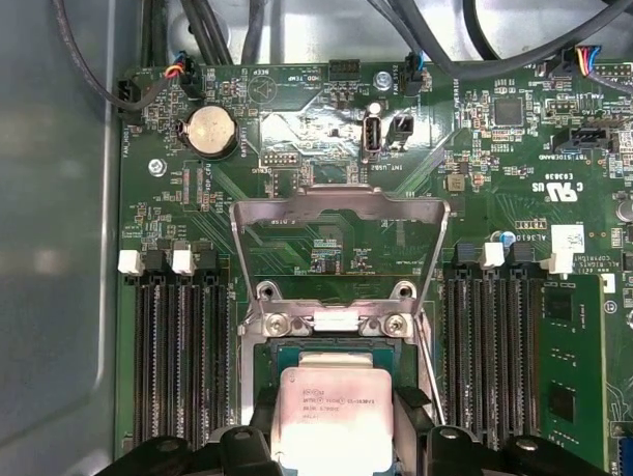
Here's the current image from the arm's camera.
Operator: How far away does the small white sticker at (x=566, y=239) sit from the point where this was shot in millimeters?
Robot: about 166 mm
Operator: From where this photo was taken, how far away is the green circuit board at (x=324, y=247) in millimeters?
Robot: about 168 mm
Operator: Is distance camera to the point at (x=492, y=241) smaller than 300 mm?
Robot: yes
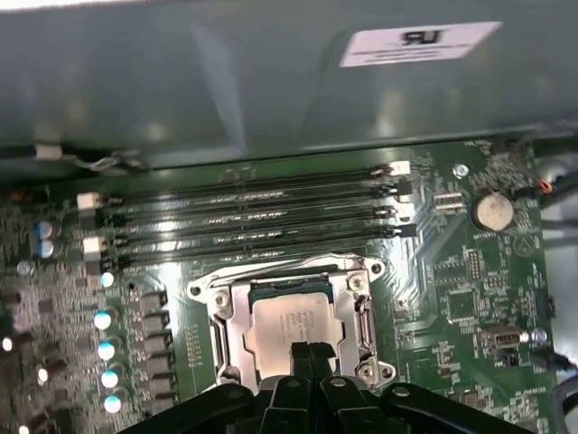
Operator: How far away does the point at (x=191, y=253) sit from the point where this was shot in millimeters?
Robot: about 182 mm
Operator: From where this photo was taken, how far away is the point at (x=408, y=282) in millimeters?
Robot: about 190 mm
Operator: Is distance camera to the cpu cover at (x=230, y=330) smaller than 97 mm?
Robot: no
